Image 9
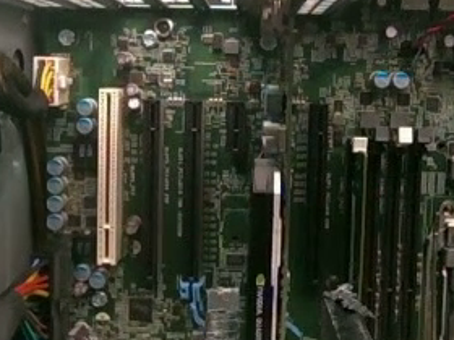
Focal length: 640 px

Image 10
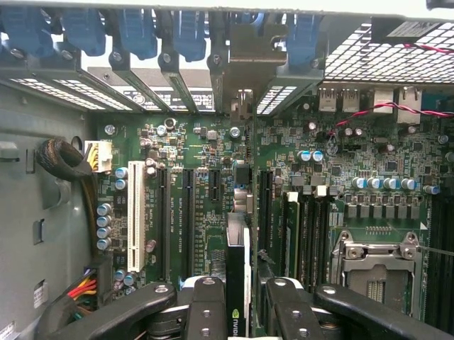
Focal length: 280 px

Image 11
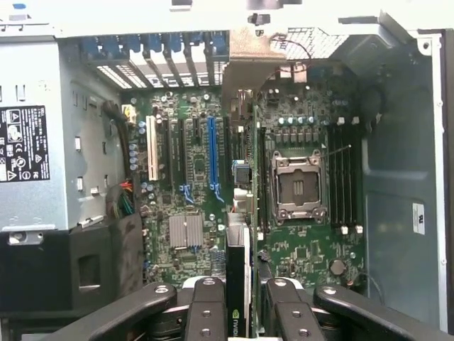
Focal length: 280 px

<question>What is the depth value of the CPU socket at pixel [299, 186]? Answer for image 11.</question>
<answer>It's about 38.6 cm away.</answer>
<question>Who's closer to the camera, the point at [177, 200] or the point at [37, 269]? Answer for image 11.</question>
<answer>That would be the point at [37, 269].</answer>
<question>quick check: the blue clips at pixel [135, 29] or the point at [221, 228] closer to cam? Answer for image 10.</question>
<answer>the blue clips at pixel [135, 29]</answer>
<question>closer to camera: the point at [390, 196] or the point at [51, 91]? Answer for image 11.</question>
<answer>The point at [51, 91] is nearer the lens.</answer>
